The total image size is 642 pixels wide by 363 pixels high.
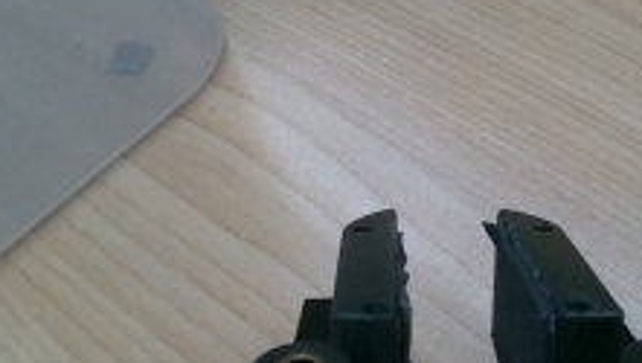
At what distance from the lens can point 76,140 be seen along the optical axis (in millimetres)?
159

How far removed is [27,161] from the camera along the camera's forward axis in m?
0.153

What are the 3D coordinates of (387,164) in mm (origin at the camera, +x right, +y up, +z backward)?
(17, 4, -159)

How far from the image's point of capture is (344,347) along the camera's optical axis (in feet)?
0.239

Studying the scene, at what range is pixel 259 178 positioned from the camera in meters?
0.162

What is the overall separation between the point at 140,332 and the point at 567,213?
0.101 metres

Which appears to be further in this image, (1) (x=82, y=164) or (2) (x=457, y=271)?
(1) (x=82, y=164)

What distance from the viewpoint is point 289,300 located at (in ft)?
0.467

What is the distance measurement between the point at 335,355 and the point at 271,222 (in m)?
0.086

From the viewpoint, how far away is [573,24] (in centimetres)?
17.6

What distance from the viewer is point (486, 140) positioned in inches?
6.22

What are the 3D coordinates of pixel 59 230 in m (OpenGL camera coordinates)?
(-0.063, -0.012, -0.162)

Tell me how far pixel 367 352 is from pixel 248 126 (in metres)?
0.108

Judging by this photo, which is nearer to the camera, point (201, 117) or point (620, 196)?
point (620, 196)

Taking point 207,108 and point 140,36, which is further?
point 207,108

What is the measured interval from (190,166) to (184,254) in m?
0.025

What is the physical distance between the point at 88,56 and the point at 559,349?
12.3 cm

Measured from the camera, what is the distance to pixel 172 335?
0.142 metres

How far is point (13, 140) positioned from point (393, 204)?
3.39 inches

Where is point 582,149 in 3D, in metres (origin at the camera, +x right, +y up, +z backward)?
(0.065, 0.008, -0.152)

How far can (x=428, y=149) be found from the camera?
15.9 centimetres
